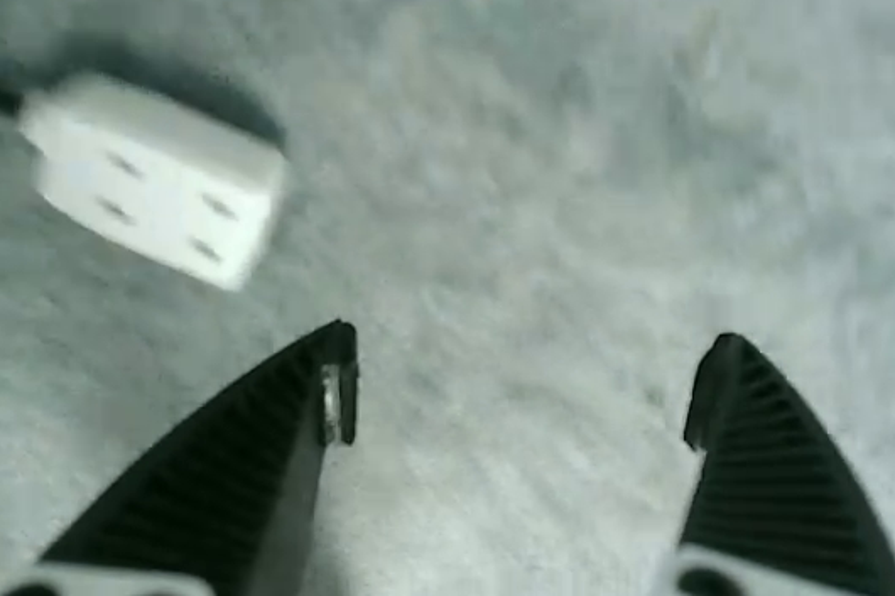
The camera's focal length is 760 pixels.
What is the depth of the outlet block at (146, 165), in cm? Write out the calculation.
Actual size: about 3.6 cm
Edges: (113, 242), (174, 102)
Size in the image = sqrt((174 - 113)^2 + (242 - 102)^2) = 153 px
Distance from the camera = focal length * actual size / size in the image = 760 * 3.6 / 153 = 17.9 cm
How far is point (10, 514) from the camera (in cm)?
23.8
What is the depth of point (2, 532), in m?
0.242
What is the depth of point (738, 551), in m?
0.079
